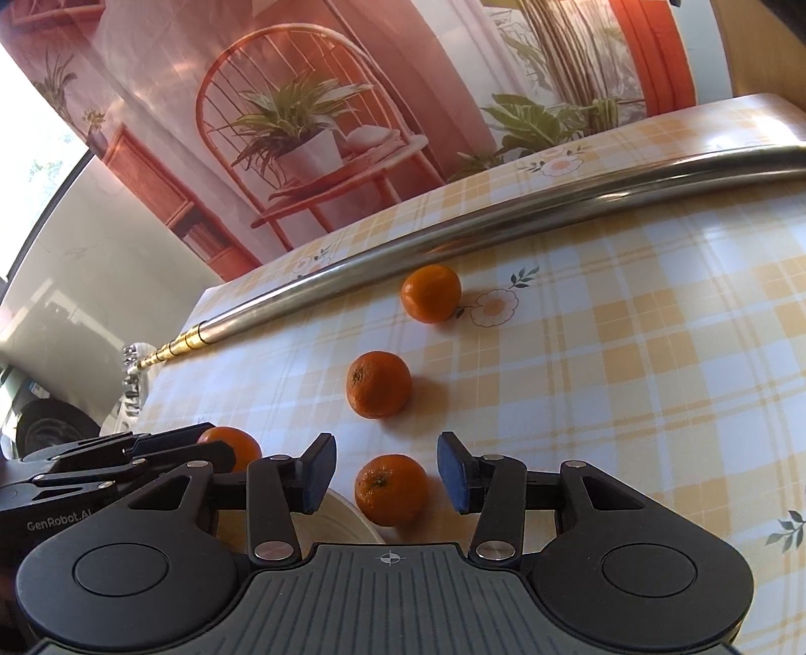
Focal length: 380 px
- grip width for the orange seen at (391,489): 1.4 inches
- camera range to the orange seen at (391,489): 6.4 inches
